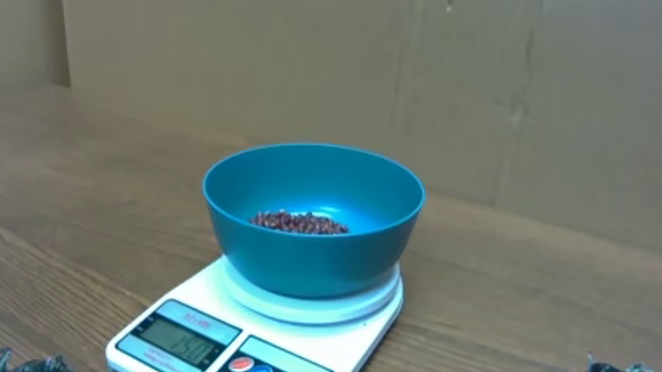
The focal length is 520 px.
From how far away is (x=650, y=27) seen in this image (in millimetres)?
505

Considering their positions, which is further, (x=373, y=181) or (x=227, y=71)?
(x=227, y=71)

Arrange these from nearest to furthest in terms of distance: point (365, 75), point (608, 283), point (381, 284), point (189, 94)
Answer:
point (381, 284) → point (608, 283) → point (365, 75) → point (189, 94)

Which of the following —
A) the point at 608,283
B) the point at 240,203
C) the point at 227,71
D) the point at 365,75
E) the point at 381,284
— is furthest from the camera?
the point at 227,71

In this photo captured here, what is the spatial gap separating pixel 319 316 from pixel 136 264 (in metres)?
0.197

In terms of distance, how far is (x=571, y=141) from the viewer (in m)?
0.570

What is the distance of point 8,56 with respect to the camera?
92.0 cm

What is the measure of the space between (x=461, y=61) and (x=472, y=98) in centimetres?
4.4

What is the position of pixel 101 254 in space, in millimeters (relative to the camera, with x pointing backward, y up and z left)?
(-470, -63, 210)

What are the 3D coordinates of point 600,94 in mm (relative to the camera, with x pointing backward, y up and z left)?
(-543, 95, -281)

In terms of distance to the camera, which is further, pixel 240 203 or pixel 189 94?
pixel 189 94

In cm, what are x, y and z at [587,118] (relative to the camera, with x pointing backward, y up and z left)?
(-55.6, 7.2, -27.4)

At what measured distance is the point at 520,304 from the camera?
447 millimetres

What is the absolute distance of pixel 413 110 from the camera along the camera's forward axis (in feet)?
2.142

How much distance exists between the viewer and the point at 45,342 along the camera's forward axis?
1.185ft

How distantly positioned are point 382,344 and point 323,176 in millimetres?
162

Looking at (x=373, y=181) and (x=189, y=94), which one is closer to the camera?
(x=373, y=181)

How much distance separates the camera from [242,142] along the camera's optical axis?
30.78 inches

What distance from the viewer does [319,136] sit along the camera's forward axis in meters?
0.735

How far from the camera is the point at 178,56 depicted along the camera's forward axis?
820mm

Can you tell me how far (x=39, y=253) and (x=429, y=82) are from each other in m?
0.458

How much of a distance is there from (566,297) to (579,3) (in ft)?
0.970

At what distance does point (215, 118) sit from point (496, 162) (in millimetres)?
435
